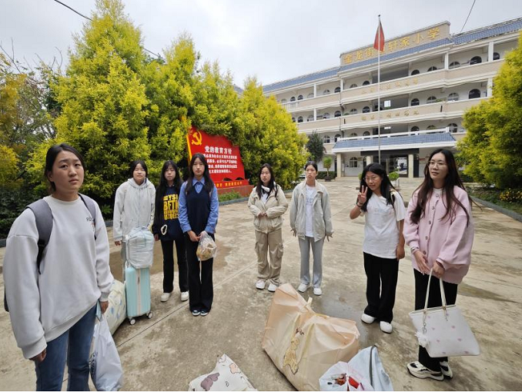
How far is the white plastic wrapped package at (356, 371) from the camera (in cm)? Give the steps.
Edges: (319, 383), (392, 383)
Actual span ~ 38.5 cm
Span in the image = 392 - 319 = 73 px
Focal length ~ 240 px
Depth = focal length * actual span / span in the image = 240 * 38.5 / 73 = 126.6 cm
